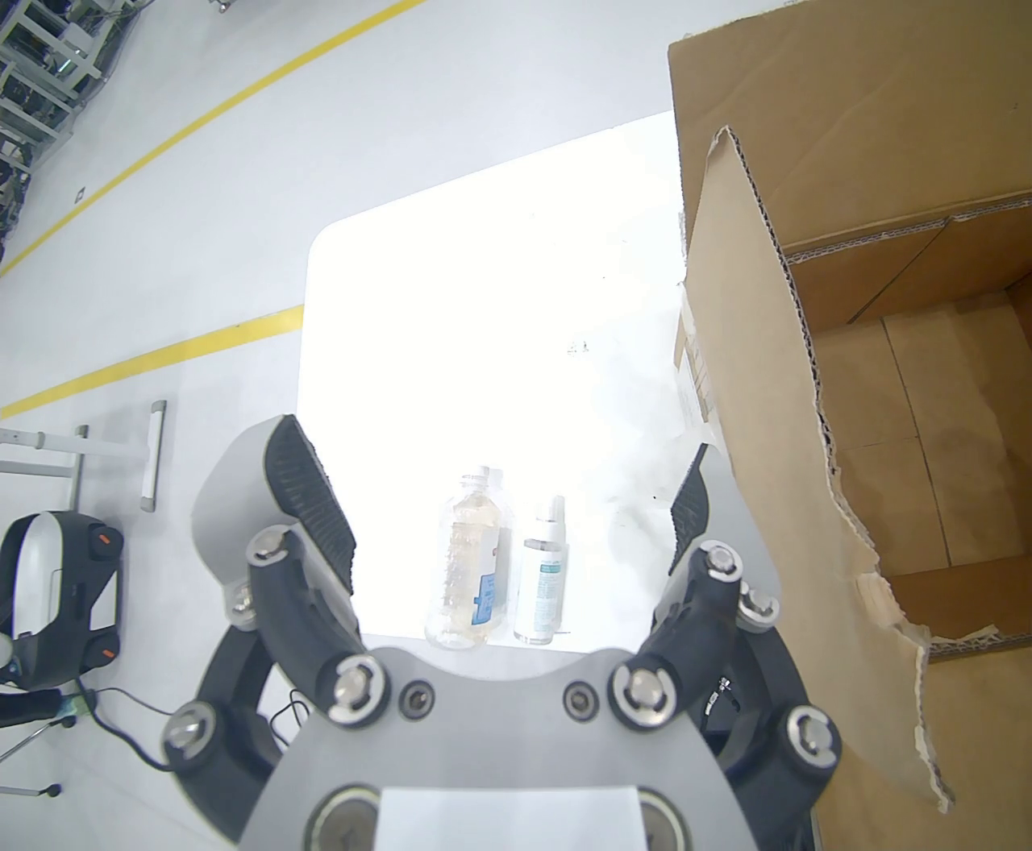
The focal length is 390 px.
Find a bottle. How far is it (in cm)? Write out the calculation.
Pixel: (463, 595)
Edges: (454, 648), (484, 466)
Span in the image = √((484 − 454)² + (648 − 466)²) = 184 px
Actual span ≈ 17.9 cm
Distance from the camera = focal length × actual span ÷ span in the image = 390 × 17.9 ÷ 184 = 37.9 cm
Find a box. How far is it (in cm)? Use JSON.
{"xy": [883, 122], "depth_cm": 17.4}
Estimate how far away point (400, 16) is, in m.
1.401
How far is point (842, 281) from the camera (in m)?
0.259
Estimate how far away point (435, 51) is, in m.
1.315
